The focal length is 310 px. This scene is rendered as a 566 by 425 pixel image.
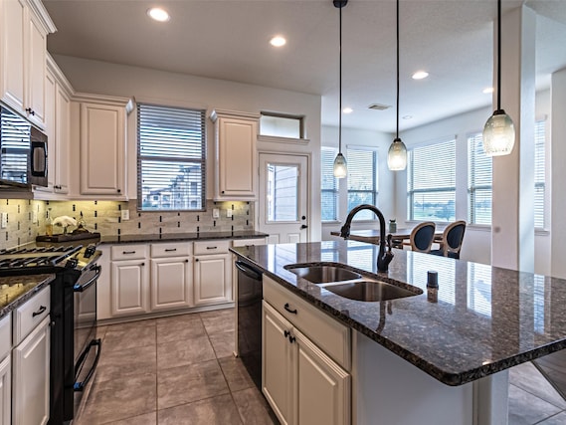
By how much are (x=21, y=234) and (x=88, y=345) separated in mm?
1265

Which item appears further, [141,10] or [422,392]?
[141,10]

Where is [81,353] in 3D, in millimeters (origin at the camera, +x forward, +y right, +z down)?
(2025, -1347, 941)

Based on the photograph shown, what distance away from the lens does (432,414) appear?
1165 mm

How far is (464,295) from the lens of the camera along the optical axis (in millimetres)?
1305

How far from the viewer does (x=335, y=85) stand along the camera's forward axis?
4.43 meters

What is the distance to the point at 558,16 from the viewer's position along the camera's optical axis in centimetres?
285

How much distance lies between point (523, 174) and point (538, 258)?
271cm

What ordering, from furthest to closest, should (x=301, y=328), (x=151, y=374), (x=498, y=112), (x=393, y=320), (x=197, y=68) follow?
(x=197, y=68) → (x=151, y=374) → (x=498, y=112) → (x=301, y=328) → (x=393, y=320)

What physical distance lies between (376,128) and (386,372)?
6.52 metres

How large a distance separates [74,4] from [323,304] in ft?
10.5

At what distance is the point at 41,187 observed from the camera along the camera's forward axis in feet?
7.55

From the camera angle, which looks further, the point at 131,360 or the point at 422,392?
the point at 131,360

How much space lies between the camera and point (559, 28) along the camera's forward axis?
3059 mm

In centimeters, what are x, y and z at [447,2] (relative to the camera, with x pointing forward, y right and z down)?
(264, 141, -180)

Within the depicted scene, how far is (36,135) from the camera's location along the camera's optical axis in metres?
2.12

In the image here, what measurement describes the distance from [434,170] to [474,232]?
1.50 meters

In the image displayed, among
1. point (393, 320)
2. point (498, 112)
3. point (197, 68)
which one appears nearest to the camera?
point (393, 320)

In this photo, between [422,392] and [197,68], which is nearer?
[422,392]

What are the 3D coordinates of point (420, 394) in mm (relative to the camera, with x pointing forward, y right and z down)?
(1148, 511, 679)

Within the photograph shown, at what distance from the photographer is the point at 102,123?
3352 millimetres

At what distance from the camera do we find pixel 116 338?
298 centimetres

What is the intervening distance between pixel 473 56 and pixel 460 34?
0.62m
